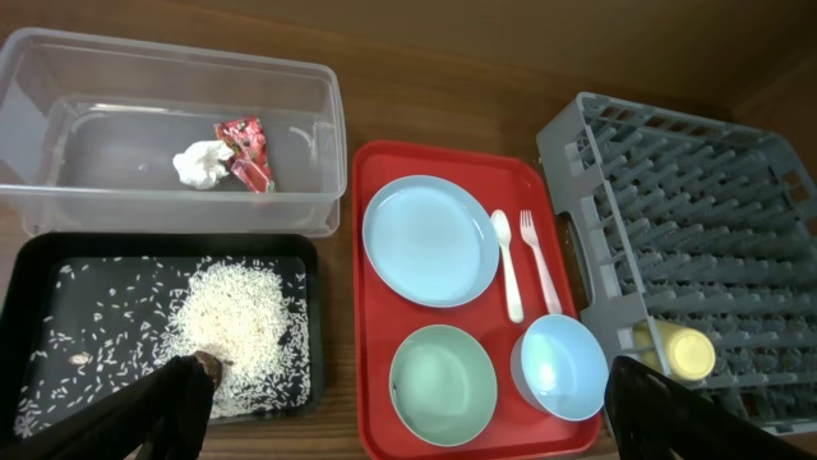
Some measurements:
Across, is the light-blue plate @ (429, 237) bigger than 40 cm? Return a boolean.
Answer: False
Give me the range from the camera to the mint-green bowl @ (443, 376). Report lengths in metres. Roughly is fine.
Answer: 0.47 m.
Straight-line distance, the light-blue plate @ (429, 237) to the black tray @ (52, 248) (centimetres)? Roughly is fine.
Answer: 40 cm.
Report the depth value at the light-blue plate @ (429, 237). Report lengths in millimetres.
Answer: 547 mm.
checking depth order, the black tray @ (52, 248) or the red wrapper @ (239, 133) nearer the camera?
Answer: The black tray.
